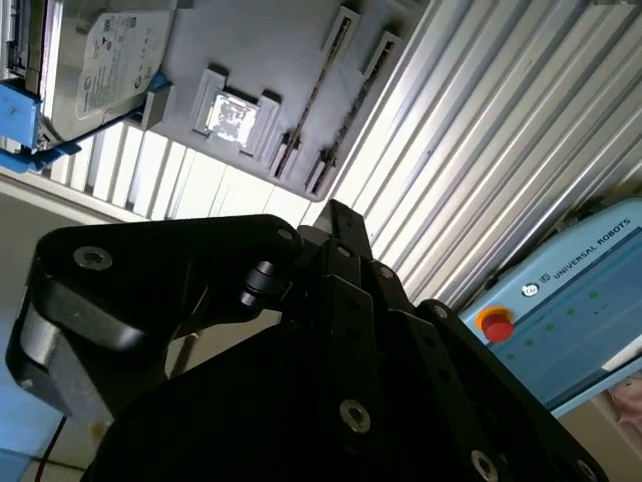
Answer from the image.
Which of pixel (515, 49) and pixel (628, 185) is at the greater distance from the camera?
My answer is pixel (628, 185).
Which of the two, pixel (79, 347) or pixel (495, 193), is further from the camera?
That would be pixel (495, 193).
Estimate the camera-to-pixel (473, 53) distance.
Somewhere near 31.6 centimeters.
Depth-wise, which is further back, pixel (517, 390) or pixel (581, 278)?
That would be pixel (581, 278).
